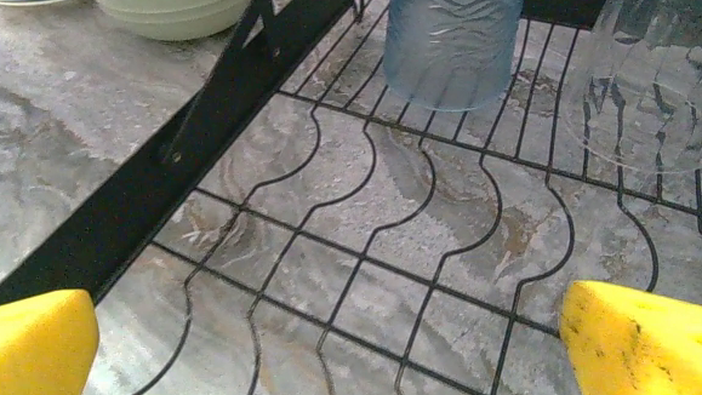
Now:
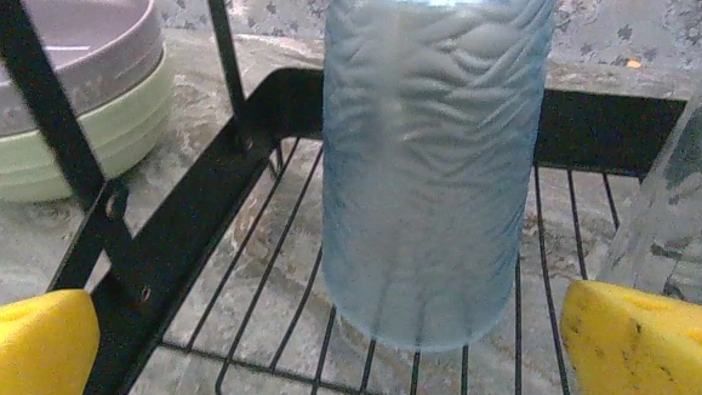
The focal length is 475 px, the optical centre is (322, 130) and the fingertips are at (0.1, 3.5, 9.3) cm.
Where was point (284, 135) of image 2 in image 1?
out of view
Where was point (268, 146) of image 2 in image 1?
out of view
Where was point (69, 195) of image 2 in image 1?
[194, 37]
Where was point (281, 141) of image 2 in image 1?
out of view
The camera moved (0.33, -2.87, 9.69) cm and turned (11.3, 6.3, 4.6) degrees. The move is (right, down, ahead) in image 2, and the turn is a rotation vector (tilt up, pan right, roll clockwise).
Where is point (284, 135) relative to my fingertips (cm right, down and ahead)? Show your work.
In image 1: out of view, so can't triangulate
Depth by eye ≈ 31.2 cm
Right of the camera = (x - centre x) * depth / focal length = (284 - 322) * 31.2 / 475 = -2.5 cm
Down from the camera = (y - centre y) * depth / focal length = (135 - 130) * 31.2 / 475 = 0.3 cm
Offset = (right, down, depth) - fingertips = (-2.5, 0.3, 31.2) - (0.1, 3.5, 9.3) = (-2.6, -3.2, 21.9) cm
Is that point where the fingertips would close? no
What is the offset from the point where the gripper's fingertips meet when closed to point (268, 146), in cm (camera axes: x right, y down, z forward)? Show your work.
In image 1: out of view, so can't triangulate
Depth by eye ≈ 29.5 cm
Right of the camera = (x - centre x) * depth / focal length = (268 - 322) * 29.5 / 475 = -3.4 cm
Down from the camera = (y - centre y) * depth / focal length = (146 - 130) * 29.5 / 475 = 1.0 cm
Offset = (right, down, depth) - fingertips = (-3.4, 1.0, 29.5) - (0.1, 3.5, 9.3) = (-3.5, -2.5, 20.2) cm
Is that point where the fingertips would close? no
